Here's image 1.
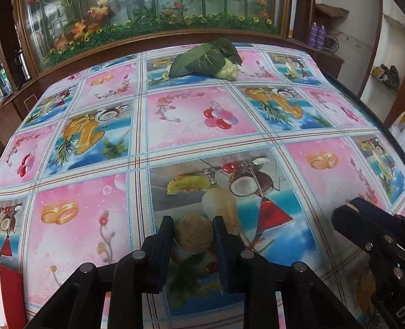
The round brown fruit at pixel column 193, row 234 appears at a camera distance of 0.108 meters.
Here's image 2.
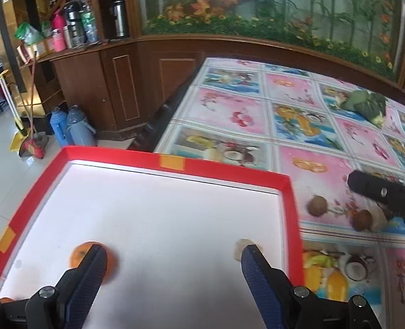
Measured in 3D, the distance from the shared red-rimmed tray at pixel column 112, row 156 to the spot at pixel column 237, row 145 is 0.167 meters.
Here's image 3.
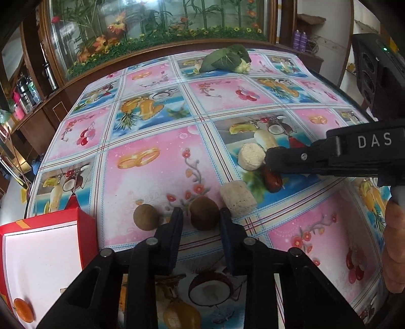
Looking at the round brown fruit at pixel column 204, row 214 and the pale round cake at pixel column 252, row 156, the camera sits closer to the round brown fruit.
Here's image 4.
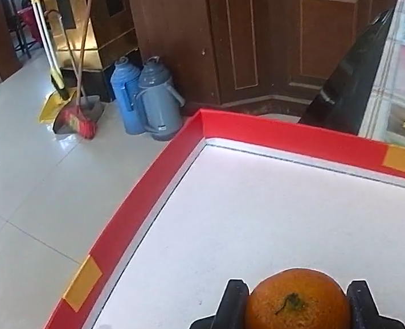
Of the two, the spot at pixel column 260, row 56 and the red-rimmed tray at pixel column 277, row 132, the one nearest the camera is the red-rimmed tray at pixel column 277, row 132.
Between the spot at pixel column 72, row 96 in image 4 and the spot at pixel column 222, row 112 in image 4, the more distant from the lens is the spot at pixel column 72, row 96 in image 4.
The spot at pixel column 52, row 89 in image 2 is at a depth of 1.547 meters.
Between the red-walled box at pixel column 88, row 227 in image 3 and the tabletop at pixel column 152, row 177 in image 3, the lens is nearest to the red-walled box.
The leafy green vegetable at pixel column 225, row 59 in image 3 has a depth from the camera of 0.297 meters.
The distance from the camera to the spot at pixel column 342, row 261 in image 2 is 0.177 meters.
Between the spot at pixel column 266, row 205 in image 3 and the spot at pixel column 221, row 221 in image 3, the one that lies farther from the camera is the spot at pixel column 266, row 205 in image 3.
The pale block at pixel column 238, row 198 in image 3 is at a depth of 0.113 meters.
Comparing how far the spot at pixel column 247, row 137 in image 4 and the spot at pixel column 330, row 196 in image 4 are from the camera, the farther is the spot at pixel column 247, row 137 in image 4.
